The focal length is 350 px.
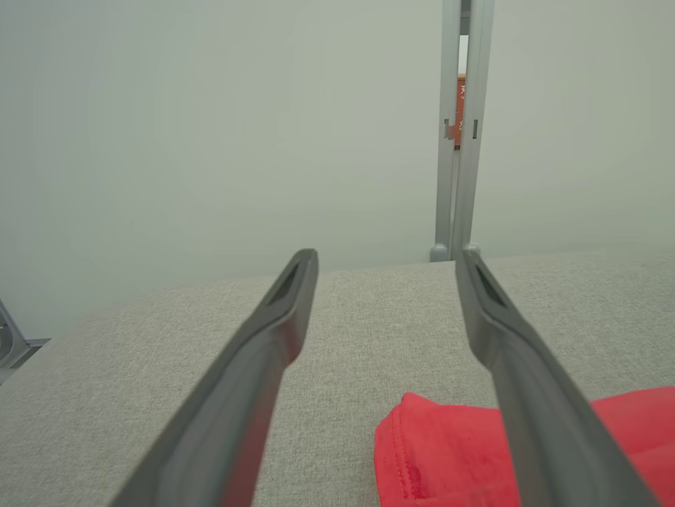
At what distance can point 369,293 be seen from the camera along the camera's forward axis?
372 millimetres

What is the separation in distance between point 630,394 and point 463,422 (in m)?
0.115

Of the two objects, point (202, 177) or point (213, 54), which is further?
point (202, 177)

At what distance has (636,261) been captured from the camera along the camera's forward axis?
0.382 metres

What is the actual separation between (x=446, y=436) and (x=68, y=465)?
0.248 meters

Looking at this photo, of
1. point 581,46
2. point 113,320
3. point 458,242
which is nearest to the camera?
point 113,320

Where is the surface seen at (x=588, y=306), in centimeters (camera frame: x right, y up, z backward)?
(24.5, -5.2, -30.8)

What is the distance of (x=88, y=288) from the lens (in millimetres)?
795

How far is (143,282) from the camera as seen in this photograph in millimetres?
785

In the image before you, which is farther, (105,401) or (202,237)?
(202,237)

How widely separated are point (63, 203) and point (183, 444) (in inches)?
32.73

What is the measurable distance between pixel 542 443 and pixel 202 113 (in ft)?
2.252

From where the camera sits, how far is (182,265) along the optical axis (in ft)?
2.509

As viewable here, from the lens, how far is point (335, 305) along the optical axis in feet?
1.175

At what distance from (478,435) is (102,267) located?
0.823 metres

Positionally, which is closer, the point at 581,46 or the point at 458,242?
the point at 581,46

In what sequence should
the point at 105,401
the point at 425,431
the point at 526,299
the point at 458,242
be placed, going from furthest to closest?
1. the point at 458,242
2. the point at 526,299
3. the point at 105,401
4. the point at 425,431

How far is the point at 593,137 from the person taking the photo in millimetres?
595

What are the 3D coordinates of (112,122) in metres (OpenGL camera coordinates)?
(-0.396, 0.232, -0.633)

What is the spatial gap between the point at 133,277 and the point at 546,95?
0.902 metres

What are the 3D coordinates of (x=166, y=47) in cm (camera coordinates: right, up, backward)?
(-28.0, 33.8, -57.4)

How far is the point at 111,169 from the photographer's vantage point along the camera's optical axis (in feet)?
2.204

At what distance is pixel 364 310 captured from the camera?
13.47 inches
